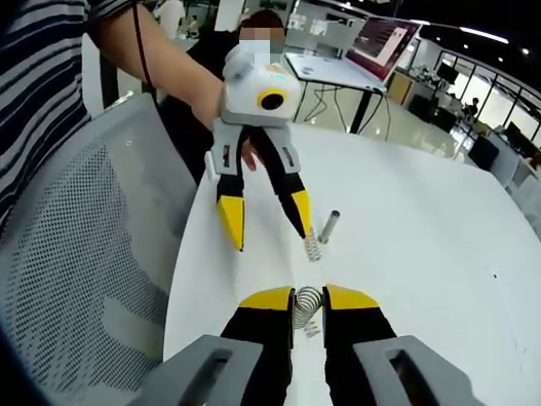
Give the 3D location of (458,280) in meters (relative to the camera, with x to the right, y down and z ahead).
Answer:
(0.322, 0.143, 0.258)

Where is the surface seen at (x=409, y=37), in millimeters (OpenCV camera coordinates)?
(365, -463, 379)

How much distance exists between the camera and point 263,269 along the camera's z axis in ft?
0.863

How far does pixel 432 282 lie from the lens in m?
0.258

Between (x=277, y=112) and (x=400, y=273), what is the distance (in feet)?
0.913

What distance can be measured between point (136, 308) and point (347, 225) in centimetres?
32.5

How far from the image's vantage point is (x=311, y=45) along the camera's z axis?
3805 mm

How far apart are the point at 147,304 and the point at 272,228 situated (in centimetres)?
20.5

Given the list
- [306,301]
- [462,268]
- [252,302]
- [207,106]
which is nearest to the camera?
[252,302]

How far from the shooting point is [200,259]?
262 millimetres

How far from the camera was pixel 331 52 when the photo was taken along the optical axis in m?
3.794

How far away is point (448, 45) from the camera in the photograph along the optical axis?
117.20 inches

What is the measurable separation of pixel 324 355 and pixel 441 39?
6.616 meters

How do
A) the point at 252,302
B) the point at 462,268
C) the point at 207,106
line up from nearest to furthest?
the point at 252,302 < the point at 207,106 < the point at 462,268

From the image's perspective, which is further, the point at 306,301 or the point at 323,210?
the point at 323,210

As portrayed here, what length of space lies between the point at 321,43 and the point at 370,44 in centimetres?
435.7

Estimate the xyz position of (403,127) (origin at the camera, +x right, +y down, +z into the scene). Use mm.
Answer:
(2151, -1232, 2924)

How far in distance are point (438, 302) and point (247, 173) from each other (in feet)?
1.291

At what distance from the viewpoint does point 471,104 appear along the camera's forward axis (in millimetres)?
3019

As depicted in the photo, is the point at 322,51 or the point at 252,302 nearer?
the point at 252,302

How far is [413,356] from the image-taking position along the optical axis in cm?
4.1

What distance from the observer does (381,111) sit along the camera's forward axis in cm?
328.1

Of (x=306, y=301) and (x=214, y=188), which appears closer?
(x=306, y=301)
